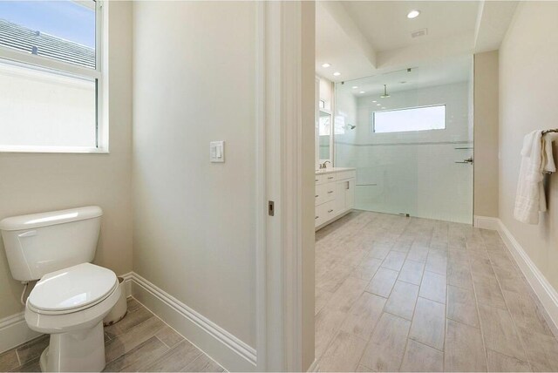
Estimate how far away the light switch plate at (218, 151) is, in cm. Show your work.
Opposite edges: (217, 140), (217, 162)
Actual size ~ 10.6 cm
Size in the image = 162 - 140 = 22 px
Focal length ~ 240 px
Depth = focal length * actual size / size in the image = 240 * 10.6 / 22 = 115.6 cm
